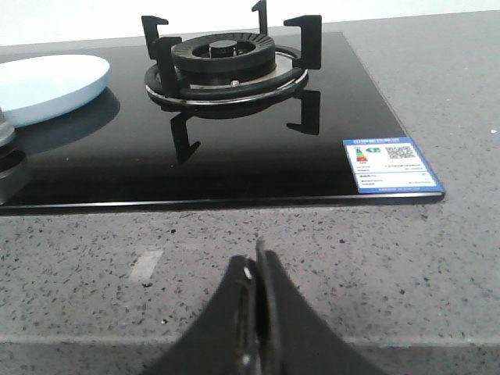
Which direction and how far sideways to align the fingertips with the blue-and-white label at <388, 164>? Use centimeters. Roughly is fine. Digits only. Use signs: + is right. +9
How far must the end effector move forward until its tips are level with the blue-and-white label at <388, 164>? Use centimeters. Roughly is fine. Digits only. 14
